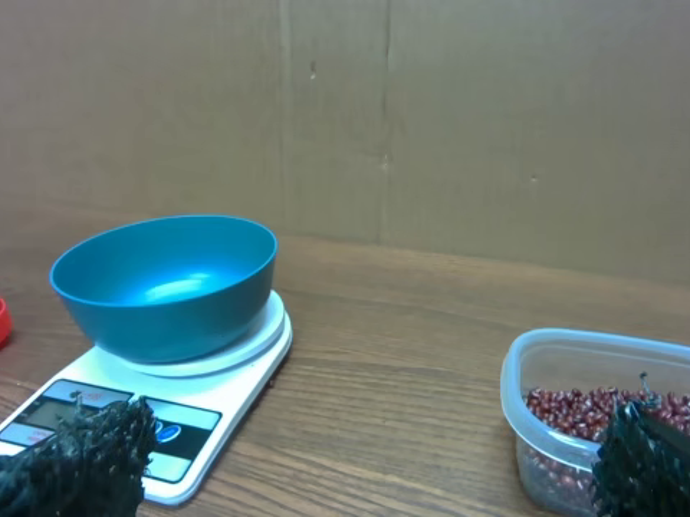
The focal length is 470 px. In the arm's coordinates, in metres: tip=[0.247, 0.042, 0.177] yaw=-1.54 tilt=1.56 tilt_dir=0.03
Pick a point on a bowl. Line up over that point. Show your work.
Bowl: at (160, 285)
Where the gripper would land: below the image
Error right in the image ≈ -0.204 m
Error up in the image ≈ 0.309 m
Image right, in the arm's axes = (cos(yaw), sin(yaw)) = (cos(-1.54), sin(-1.54)) = (0.031, -1.000)
Image up, in the arm's axes = (-sin(yaw), cos(yaw)) = (1.000, 0.031)
Move = error right × image right + error up × image up = -0.204 × (0.031, -1.000) + 0.309 × (1.000, 0.031) = (0.303, 0.214) m
New position = tip + move = (0.247, 0.042) + (0.303, 0.214) = (0.550, 0.256) m
Distance to move = √(0.303² + 0.214²) = 0.371 m
Lined up already (within 0.02 m)? 0.371 ≥ 0.02, so no
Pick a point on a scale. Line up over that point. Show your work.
Scale: at (201, 392)
Where the gripper would land: below the image
Error right in the image ≈ -0.126 m
Error up in the image ≈ 0.193 m
Image right, in the arm's axes = (cos(yaw), sin(yaw)) = (cos(-1.54), sin(-1.54)) = (0.031, -1.000)
Image up, in the arm's axes = (-sin(yaw), cos(yaw)) = (1.000, 0.031)
Move = error right × image right + error up × image up = -0.126 × (0.031, -1.000) + 0.193 × (1.000, 0.031) = (0.189, 0.132) m
New position = tip + move = (0.247, 0.042) + (0.189, 0.132) = (0.436, 0.174) m
Distance to move = √(0.189² + 0.132²) = 0.231 m
Lined up already (within 0.02 m)? 0.231 ≥ 0.02, so no
